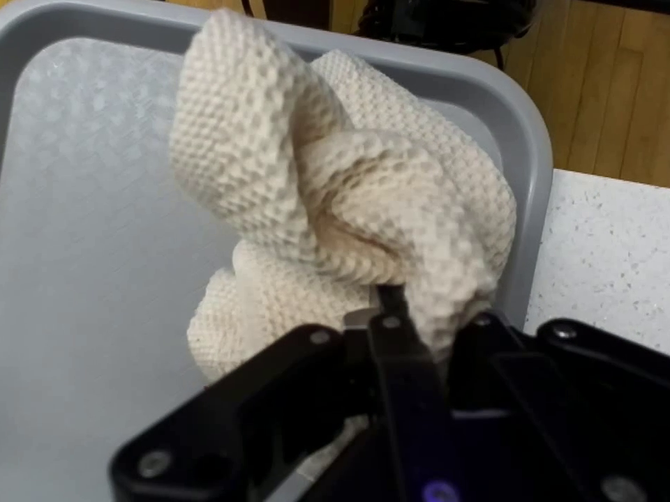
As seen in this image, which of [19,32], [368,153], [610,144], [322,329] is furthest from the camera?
[610,144]

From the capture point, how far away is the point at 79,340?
27.3 cm

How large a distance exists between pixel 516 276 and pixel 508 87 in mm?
96

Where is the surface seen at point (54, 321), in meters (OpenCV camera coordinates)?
(-0.153, 0.039, 0.272)

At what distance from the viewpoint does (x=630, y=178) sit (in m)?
1.167

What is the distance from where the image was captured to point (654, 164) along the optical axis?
1169 mm

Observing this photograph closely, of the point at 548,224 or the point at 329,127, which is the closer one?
the point at 329,127

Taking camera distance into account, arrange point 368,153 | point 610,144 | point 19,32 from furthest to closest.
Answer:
point 610,144
point 19,32
point 368,153

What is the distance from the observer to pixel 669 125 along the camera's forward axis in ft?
3.819

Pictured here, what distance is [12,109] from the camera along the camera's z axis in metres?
0.266

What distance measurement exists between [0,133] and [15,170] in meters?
0.020

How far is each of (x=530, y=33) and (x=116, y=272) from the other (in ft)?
3.739

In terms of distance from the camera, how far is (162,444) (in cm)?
8.6

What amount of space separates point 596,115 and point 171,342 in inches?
45.70

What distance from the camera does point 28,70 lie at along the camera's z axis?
0.266 metres

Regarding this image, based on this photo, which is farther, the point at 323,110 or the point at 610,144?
the point at 610,144

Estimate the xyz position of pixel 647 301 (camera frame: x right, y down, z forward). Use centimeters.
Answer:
(16.8, 2.7, 28.3)

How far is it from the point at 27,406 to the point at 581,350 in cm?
28.0

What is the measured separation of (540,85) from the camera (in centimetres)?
114.5

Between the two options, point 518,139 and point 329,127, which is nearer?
point 329,127

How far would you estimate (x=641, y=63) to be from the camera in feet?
3.784

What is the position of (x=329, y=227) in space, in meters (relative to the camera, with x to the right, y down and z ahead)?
(-0.002, -0.007, 0.150)

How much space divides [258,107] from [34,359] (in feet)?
0.736
